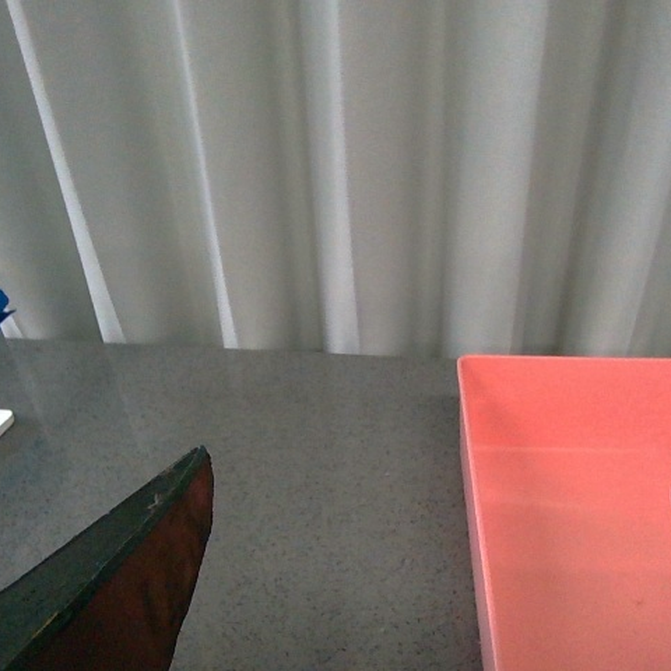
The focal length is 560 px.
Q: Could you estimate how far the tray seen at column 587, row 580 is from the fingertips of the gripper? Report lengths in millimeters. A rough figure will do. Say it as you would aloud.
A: three hundred eighty-seven millimetres
